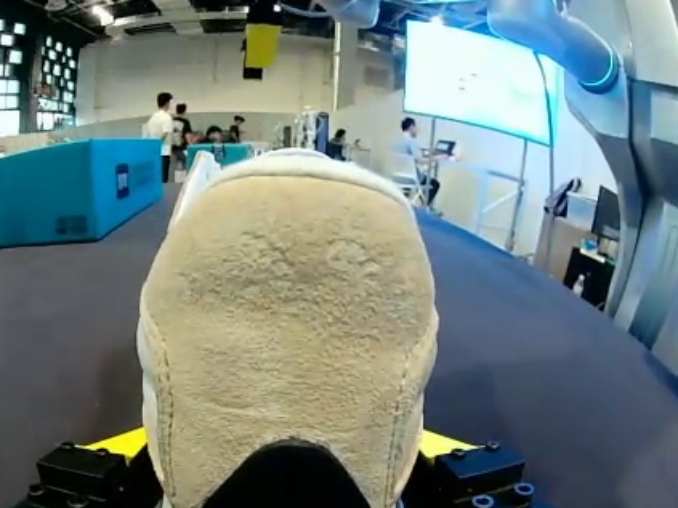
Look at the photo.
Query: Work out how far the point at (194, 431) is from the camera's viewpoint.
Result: Depth: 6.1 cm.
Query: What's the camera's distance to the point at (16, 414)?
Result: Estimated at 9.8 cm.
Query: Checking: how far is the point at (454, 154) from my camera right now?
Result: That's 377.7 cm.
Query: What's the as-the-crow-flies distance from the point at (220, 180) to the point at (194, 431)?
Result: That's roughly 5.7 cm.
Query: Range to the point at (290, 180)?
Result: Somewhere near 7.3 cm.
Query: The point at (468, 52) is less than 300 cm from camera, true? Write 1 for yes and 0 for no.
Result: 1
